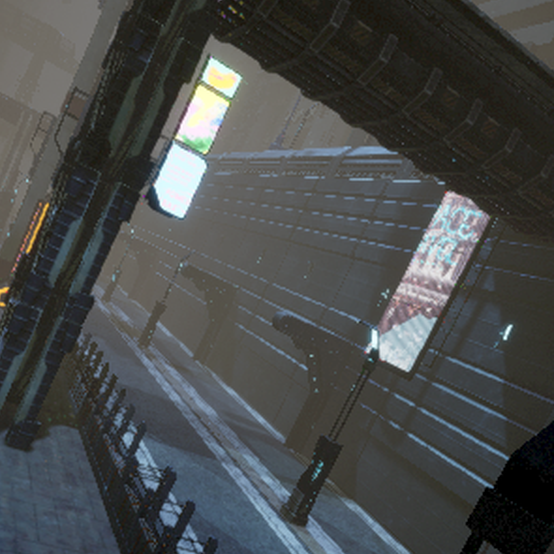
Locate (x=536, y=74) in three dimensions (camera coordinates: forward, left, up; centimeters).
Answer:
(1481, -549, 430)

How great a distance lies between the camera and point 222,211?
42.7m

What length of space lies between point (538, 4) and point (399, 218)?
2590cm

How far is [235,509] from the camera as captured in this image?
1474cm

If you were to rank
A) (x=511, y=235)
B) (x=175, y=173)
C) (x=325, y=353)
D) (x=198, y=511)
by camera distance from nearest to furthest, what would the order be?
(x=175, y=173) < (x=198, y=511) < (x=511, y=235) < (x=325, y=353)

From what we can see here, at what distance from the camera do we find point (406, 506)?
63.5 ft

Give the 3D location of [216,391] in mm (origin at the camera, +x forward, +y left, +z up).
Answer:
(28715, 3035, -5665)

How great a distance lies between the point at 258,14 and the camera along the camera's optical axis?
12.8 meters

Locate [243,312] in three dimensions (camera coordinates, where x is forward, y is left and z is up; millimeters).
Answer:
(33599, 2062, -2125)

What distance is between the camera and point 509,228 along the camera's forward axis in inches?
782

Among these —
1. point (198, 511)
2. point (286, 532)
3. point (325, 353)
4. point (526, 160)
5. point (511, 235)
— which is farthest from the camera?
point (325, 353)

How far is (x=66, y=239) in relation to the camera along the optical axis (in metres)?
11.7

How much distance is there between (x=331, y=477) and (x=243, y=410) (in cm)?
600

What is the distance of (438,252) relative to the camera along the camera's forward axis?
23146 mm

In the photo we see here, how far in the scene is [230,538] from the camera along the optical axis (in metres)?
12.9

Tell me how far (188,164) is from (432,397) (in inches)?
472

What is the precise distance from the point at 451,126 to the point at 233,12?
223 inches

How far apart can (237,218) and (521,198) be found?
24320mm

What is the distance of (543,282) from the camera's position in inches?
746

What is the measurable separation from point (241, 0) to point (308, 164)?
76.1 feet

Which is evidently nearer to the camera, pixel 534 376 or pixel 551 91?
pixel 551 91

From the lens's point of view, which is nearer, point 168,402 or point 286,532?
point 286,532
